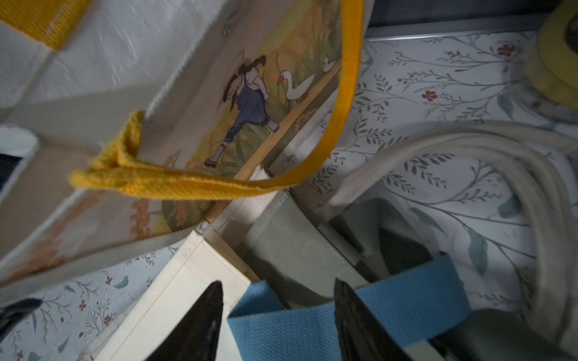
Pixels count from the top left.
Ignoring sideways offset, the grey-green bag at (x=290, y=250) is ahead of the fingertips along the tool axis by 0.077 meters.
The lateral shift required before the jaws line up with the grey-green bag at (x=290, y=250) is 0.008 meters right.
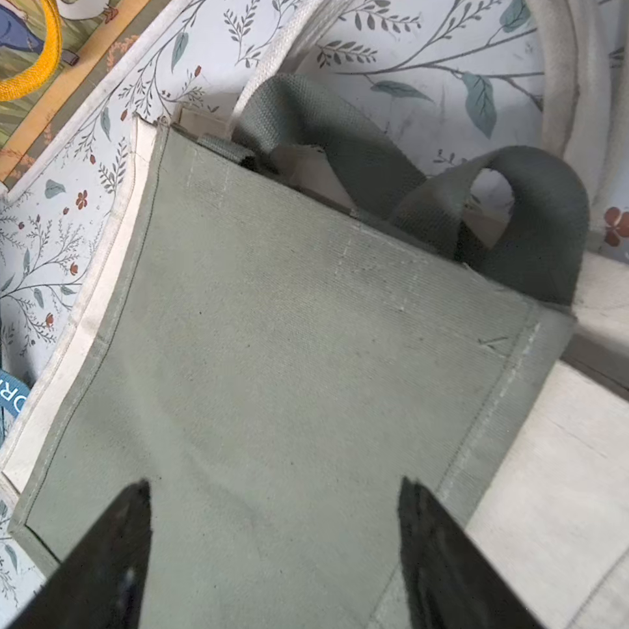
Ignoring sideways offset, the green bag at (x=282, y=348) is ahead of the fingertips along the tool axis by 0.121 meters.
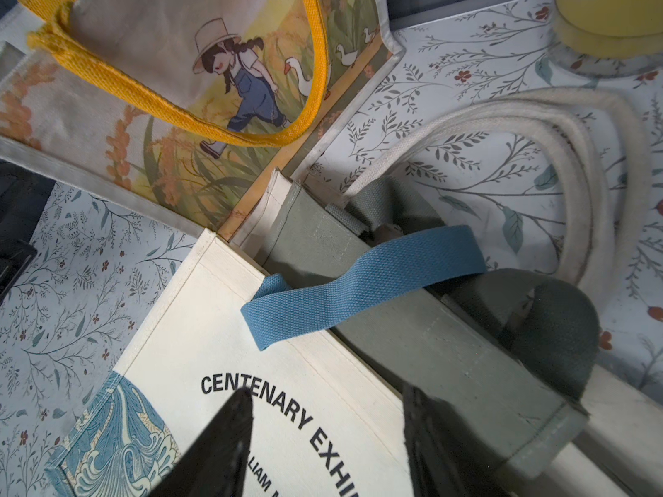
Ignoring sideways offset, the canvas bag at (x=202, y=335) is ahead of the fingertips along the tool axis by 0.126 meters.
